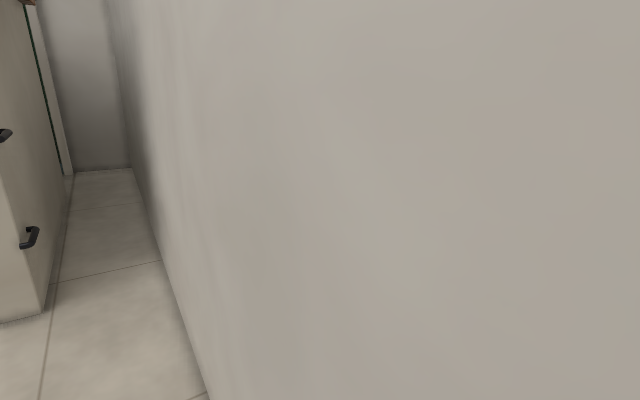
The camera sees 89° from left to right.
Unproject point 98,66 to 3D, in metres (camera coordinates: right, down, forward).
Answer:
(-1.271, -0.766, 1.871)

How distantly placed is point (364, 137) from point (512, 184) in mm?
69

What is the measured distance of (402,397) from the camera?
6.12 inches

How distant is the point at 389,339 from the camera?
157 mm

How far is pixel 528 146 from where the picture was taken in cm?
9.3

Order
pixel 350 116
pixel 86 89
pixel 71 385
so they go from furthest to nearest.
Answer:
pixel 86 89
pixel 71 385
pixel 350 116

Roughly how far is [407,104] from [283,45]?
0.111 meters

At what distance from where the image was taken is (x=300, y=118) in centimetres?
19.8

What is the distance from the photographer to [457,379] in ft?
0.414

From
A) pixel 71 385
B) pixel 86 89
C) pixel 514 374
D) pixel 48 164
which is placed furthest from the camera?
pixel 86 89

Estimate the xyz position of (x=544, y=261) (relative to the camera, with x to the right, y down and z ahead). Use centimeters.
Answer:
(6.4, 1.8, 9.3)

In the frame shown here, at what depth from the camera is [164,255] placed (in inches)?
42.61

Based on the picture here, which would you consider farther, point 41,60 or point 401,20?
point 41,60

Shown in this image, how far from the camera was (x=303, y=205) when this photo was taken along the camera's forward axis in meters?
0.211

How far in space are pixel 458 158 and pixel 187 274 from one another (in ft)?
2.281

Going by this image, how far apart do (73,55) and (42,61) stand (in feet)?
0.492

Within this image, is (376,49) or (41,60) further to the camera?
(41,60)

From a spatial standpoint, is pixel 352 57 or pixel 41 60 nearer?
pixel 352 57

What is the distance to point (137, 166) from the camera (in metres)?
1.600

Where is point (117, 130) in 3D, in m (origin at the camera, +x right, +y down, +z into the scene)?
(-1.258, -0.432, 2.027)

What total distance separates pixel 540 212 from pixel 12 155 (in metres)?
1.171

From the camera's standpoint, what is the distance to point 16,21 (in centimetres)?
118.8

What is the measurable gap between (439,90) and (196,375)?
2.736 feet
